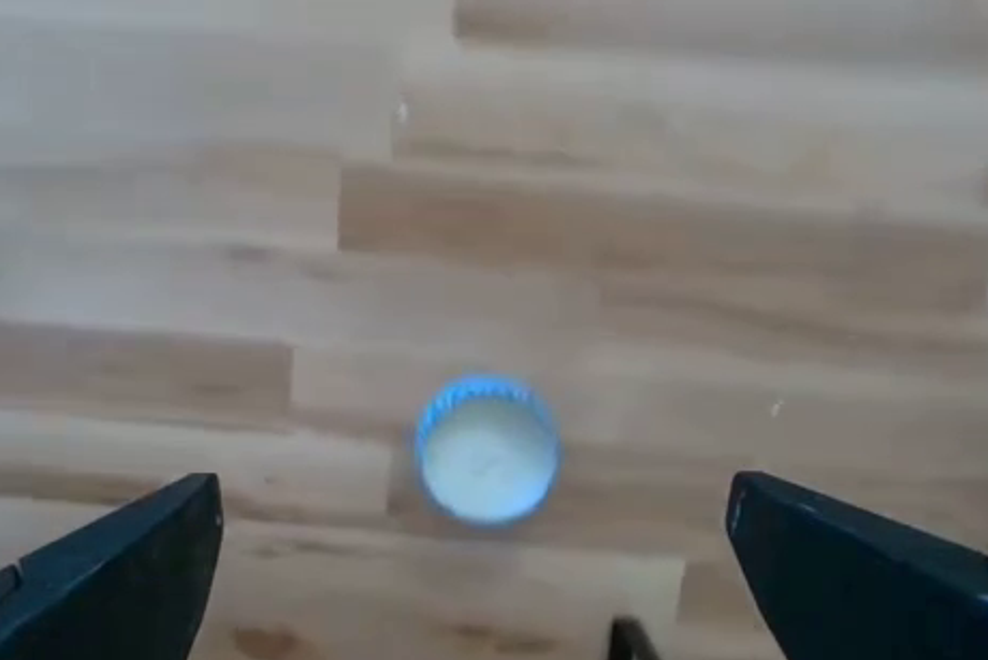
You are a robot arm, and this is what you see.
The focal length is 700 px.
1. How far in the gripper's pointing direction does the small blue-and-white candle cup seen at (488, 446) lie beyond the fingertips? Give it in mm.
176mm
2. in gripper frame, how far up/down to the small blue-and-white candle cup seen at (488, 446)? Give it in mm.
down by 78mm
